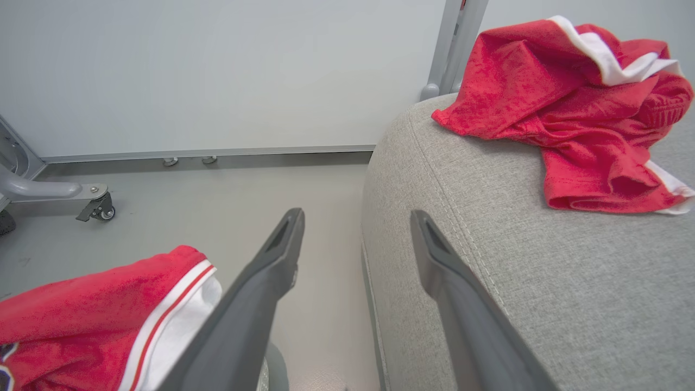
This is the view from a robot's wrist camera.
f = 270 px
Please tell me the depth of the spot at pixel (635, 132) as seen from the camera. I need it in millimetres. I'd say 200mm.
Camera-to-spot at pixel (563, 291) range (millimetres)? Close to 152mm.
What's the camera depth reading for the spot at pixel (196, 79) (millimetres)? It's 538mm away.
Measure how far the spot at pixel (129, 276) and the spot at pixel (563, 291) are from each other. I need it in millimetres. About 306mm.
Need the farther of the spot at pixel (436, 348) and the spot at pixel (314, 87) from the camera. The more distant is the spot at pixel (314, 87).
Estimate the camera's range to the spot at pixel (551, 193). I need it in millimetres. Around 181mm.
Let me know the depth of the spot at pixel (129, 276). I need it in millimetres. 206mm or so.
